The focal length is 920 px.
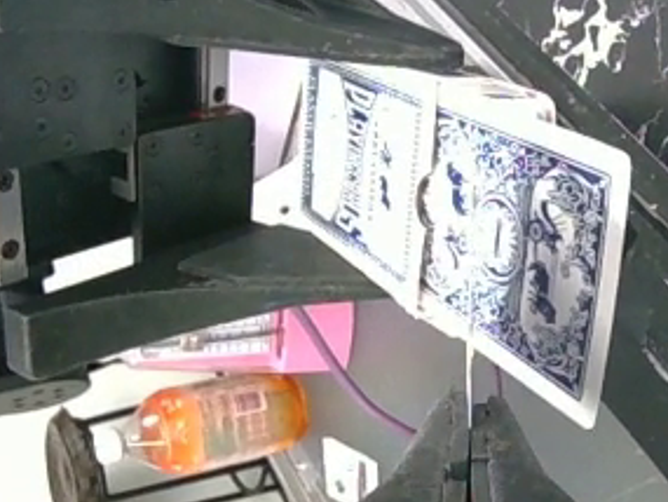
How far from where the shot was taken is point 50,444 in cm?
246.9

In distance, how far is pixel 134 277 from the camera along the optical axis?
283 mm

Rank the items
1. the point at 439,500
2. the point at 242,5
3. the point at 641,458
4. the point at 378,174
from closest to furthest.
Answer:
the point at 439,500 < the point at 242,5 < the point at 378,174 < the point at 641,458

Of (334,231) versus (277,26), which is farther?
(334,231)

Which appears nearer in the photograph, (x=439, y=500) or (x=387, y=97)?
(x=439, y=500)

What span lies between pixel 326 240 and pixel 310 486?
73.5cm

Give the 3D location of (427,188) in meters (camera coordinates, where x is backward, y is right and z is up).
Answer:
(-0.249, 0.026, 0.017)

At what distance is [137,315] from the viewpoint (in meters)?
0.28

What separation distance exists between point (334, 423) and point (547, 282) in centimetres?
74.1

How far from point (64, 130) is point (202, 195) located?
0.188 ft

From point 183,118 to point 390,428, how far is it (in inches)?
22.55

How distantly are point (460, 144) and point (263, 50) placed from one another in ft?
0.20

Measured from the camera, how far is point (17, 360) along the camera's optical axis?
0.27 meters

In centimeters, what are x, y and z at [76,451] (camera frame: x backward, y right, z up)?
(-234.6, -62.2, -49.2)

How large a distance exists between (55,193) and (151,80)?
4.4 cm

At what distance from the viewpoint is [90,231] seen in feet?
0.97

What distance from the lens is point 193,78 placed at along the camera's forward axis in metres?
0.31

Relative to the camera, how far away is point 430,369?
2.507 ft

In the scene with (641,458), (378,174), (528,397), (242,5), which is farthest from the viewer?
(528,397)

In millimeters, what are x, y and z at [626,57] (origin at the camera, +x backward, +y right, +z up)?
(-541, 176, 117)

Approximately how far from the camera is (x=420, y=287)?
0.842 feet

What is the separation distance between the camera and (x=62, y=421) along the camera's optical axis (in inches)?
93.65

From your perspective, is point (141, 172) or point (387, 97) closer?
point (387, 97)
